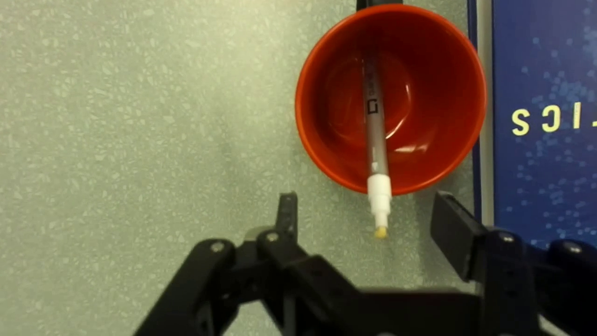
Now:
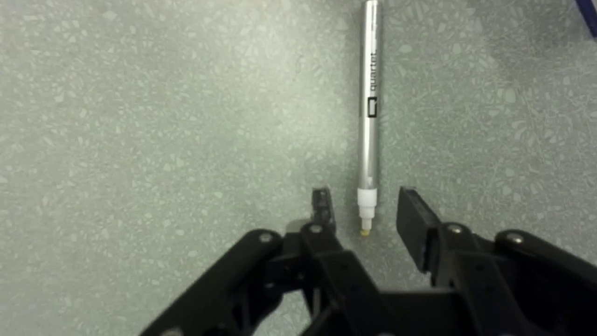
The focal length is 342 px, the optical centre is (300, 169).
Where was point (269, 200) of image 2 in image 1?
hidden
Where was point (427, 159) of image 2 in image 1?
hidden
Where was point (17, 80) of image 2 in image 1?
[67, 130]
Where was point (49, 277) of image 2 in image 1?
[28, 282]
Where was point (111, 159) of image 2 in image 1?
[125, 216]
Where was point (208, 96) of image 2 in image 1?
[223, 203]
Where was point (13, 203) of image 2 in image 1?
[20, 217]
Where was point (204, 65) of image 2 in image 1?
[228, 182]
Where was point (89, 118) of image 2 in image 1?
[119, 181]
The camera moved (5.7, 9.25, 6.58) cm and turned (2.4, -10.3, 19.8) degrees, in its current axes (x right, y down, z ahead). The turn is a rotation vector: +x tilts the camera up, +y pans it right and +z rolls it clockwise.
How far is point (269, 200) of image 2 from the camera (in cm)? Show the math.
In image 1: hidden, so can't triangulate
Depth: about 21.5 cm
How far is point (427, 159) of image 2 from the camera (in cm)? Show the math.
In image 1: hidden, so can't triangulate
Depth: about 19.4 cm
